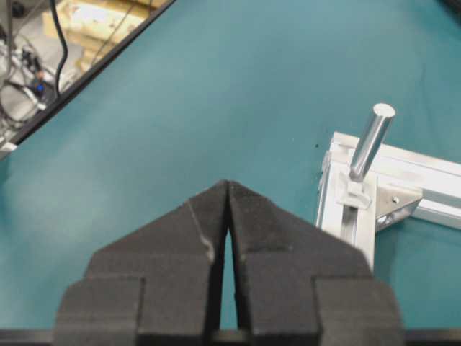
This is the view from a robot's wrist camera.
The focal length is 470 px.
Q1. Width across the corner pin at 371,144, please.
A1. about 11 mm

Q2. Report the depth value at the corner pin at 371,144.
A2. about 254 mm

